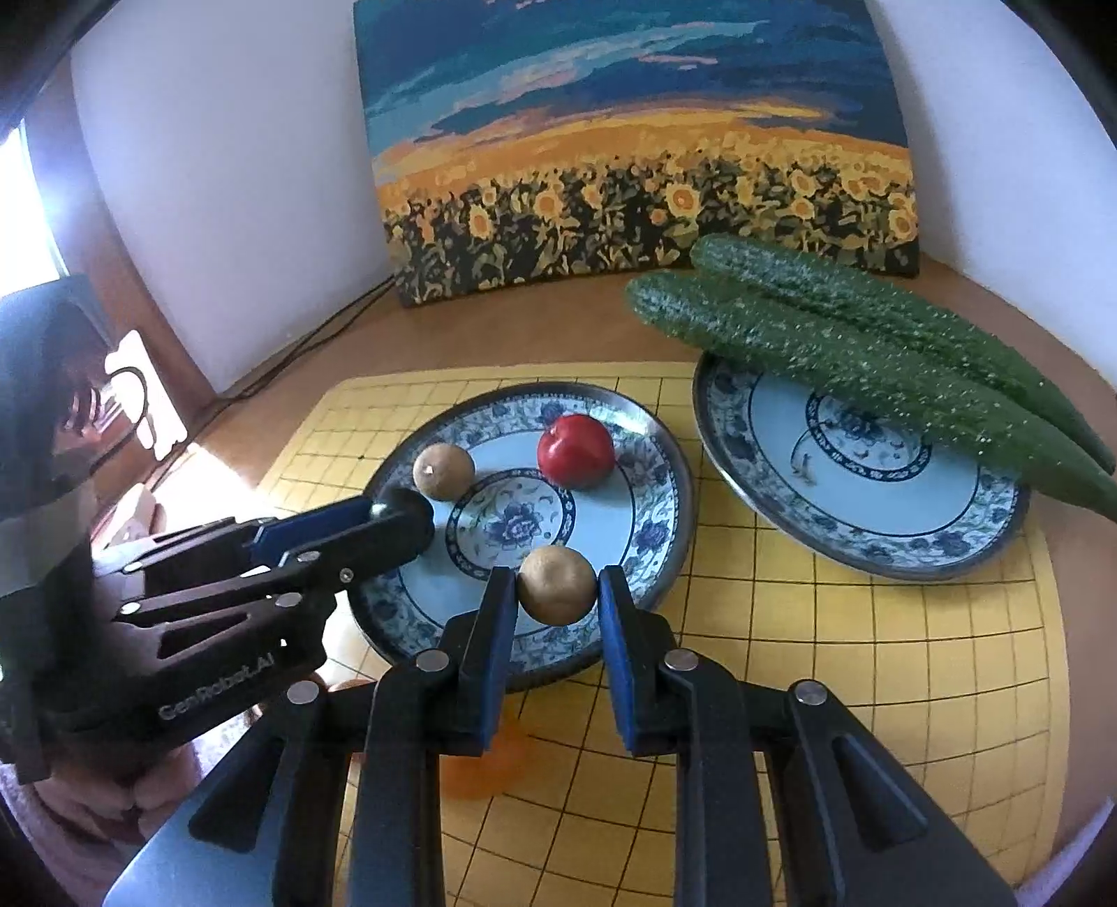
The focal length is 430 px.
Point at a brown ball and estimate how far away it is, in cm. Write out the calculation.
Pixel: (556, 584)
Edges: (516, 585), (596, 585)
Apparent span = 596 - 516 = 80 px
Actual span ≈ 2.1 cm
Depth = focal length * actual span / apparent span = 430 * 2.1 / 80 = 11.3 cm
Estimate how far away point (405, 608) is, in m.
0.155
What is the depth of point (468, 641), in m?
0.086
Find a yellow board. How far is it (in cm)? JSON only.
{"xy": [769, 621], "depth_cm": 12.6}
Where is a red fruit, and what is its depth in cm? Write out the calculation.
Pixel: (576, 455)
Edges: (537, 451), (614, 451)
Apparent span = 614 - 537 = 77 px
Actual span ≈ 2.9 cm
Depth = focal length * actual span / apparent span = 430 * 2.9 / 77 = 16.2 cm
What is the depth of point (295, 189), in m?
0.332
